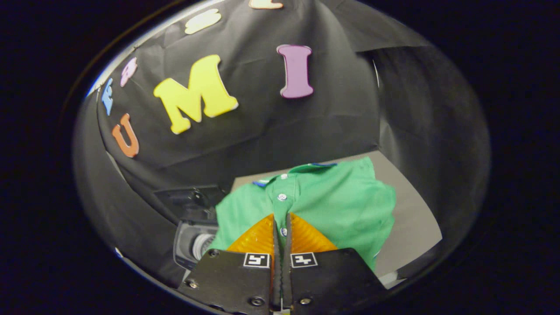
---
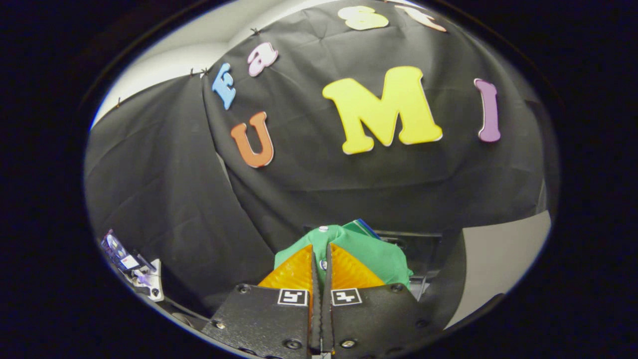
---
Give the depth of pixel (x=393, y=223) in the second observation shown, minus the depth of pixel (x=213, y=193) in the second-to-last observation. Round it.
30cm.
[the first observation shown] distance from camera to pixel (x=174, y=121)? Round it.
51cm.
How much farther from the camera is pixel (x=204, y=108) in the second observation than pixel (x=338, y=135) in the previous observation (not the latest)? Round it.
19cm.
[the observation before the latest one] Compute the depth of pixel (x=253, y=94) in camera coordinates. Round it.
52cm.
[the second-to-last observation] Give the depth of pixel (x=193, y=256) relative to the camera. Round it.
42cm.
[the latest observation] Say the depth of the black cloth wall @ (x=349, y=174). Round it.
68cm.
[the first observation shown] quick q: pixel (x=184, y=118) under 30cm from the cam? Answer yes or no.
No.
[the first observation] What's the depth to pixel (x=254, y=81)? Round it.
48cm.
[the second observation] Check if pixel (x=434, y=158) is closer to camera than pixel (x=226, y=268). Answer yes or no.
Yes.
